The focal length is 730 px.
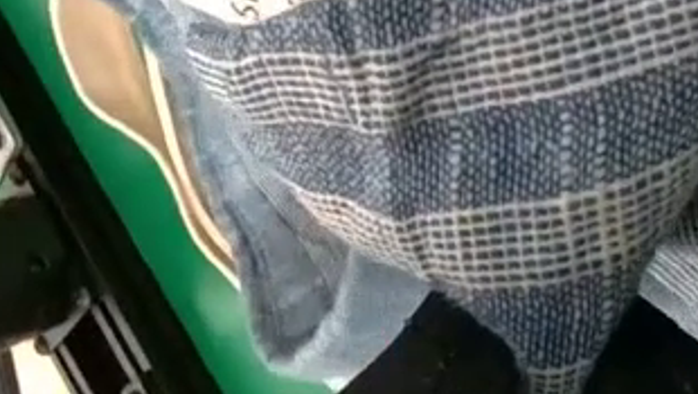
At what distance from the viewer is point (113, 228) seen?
302mm

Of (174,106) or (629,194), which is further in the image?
(174,106)

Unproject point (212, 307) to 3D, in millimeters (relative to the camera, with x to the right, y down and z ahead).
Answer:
(-50, 40, 283)

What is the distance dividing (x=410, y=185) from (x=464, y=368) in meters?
0.024

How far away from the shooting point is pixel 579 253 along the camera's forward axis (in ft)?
0.248

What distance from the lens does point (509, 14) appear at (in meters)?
0.072

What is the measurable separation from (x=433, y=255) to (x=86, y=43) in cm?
17.4

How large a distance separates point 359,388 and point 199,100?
16.2 cm

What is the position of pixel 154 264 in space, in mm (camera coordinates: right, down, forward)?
(-75, 26, 299)

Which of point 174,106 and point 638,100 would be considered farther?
point 174,106

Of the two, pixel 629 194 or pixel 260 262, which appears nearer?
pixel 629 194

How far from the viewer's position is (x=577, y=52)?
0.071 metres

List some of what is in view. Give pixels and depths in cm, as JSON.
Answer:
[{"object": "striped cloth", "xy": [568, 332], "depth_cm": 7.2}]

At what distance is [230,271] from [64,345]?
0.477 feet

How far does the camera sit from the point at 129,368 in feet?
0.975

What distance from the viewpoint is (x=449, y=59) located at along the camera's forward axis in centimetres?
7.6

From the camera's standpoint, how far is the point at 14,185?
31.0 centimetres

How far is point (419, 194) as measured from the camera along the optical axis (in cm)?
8.1
